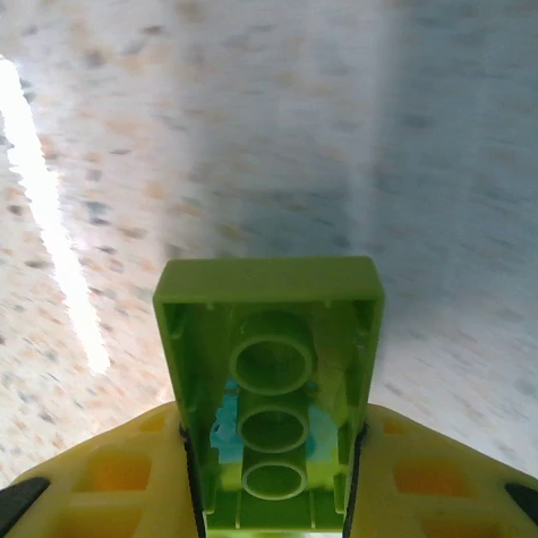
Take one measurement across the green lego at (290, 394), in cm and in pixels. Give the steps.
Physical span ≈ 3.2 cm
Opposite edges: (176, 394), (367, 394)
Span in the image = 367 − 176 = 191 px
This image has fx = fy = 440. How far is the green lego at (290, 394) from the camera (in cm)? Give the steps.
Depth = focal length × physical span / span in the image = 440 × 3.2 / 191 = 7.4 cm
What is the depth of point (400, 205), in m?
0.094
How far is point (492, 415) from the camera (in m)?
0.128
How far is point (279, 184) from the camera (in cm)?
8.9
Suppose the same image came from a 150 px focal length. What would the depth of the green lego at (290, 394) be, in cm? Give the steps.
Depth = focal length × physical span / span in the image = 150 × 3.2 / 191 = 2.5 cm
